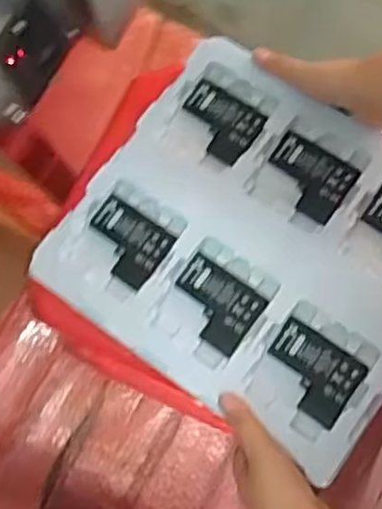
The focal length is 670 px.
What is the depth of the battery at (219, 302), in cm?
57.2
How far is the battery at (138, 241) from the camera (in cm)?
59.6
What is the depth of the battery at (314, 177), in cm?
59.8
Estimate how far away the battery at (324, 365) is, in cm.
54.8
